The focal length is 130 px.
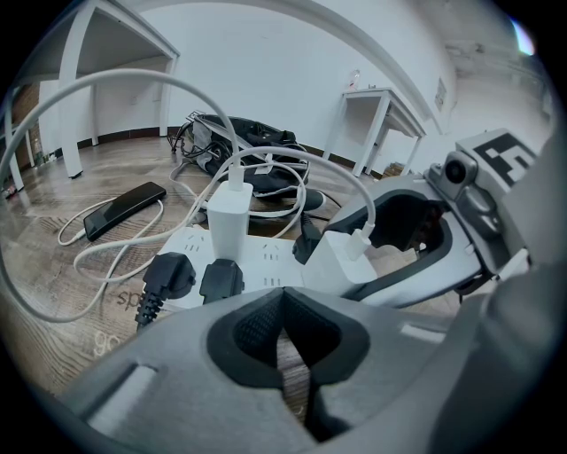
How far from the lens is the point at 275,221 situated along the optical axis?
23.0 cm

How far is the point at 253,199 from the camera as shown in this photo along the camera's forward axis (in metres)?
0.290

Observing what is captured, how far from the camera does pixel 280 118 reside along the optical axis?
1045 millimetres

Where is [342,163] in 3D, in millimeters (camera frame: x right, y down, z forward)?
(735, -759, 1503)

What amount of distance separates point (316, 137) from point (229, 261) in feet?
5.020

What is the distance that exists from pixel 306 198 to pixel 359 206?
4.01 inches

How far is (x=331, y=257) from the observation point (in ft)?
0.293

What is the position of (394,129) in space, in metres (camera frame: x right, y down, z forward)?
(1.363, -1.161, 1.147)

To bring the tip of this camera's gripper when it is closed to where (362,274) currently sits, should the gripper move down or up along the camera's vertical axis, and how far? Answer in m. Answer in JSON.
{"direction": "up", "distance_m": 0.021}

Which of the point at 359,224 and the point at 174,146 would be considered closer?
the point at 359,224

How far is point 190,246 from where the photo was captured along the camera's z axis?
124 mm

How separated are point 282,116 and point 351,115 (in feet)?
2.566

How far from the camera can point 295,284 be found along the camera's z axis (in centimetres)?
12.1

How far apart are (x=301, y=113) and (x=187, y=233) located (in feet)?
4.698

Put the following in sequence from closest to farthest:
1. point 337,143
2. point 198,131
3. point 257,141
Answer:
1. point 198,131
2. point 257,141
3. point 337,143

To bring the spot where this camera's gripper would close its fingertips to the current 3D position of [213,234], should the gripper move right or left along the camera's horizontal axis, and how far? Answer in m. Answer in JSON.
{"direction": "left", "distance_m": 0.061}

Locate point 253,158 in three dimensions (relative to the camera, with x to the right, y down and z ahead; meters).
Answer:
(-0.064, -0.145, 0.272)

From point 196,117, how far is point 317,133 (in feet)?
4.146

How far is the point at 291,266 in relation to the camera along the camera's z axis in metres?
0.137

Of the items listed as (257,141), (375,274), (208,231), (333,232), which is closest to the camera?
(375,274)

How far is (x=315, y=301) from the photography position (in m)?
0.078

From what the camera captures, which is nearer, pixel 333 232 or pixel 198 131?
pixel 333 232

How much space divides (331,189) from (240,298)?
1.713 feet

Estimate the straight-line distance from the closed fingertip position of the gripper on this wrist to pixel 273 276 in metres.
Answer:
0.022

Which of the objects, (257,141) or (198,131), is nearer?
(198,131)

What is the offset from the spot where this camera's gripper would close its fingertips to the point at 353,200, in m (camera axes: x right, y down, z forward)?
(0.056, -0.075, 0.003)

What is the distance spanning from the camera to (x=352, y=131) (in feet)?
4.124
